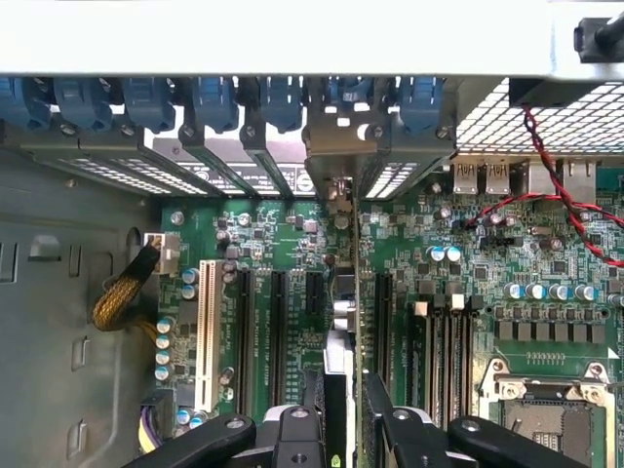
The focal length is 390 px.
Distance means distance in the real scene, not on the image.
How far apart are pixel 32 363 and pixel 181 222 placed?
11.0cm

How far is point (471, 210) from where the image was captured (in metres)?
0.228

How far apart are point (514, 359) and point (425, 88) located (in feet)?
0.603

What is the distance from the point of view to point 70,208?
16.4 cm

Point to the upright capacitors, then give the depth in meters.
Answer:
(190, 278), 0.227 meters

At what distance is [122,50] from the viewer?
83 millimetres

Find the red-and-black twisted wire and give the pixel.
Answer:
[564, 196]

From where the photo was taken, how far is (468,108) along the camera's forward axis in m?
0.138

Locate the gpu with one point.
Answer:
[338,336]

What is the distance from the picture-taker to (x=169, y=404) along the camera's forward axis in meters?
0.225

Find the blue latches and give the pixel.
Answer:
(210, 102)

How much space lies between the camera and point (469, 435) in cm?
9.7

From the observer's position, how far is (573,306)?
22.2cm

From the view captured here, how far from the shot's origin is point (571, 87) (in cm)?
8.7

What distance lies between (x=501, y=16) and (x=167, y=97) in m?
0.091

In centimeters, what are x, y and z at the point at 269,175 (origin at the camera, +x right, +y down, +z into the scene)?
(-1.8, -2.8, 16.9)

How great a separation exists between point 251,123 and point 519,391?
0.688 feet

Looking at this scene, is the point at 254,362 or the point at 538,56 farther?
the point at 254,362

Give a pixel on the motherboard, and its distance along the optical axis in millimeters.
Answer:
[274,229], 232 millimeters

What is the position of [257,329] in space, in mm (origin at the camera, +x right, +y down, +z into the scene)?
(-32, 54, 229)

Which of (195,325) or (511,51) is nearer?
(511,51)

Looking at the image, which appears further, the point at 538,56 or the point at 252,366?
the point at 252,366
